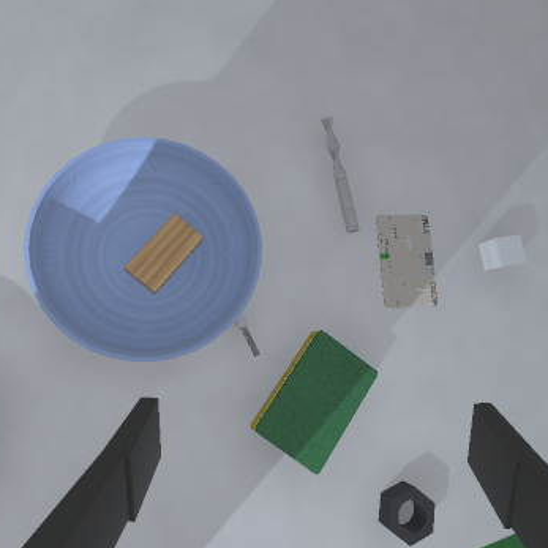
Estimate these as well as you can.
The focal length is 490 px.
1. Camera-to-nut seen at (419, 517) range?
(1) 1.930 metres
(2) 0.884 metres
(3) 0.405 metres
3
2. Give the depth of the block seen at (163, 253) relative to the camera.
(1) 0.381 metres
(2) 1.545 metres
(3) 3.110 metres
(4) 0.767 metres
1
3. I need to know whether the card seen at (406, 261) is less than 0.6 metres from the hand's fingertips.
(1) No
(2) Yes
2
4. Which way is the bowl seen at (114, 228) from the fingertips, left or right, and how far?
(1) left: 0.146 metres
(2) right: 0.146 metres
1
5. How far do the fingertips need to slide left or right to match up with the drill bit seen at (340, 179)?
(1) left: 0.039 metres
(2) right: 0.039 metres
2
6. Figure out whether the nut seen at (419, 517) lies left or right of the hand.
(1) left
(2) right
2
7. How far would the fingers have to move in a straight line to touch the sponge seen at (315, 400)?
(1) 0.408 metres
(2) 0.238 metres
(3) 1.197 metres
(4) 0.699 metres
2
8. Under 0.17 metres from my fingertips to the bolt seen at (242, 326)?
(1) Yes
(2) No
2
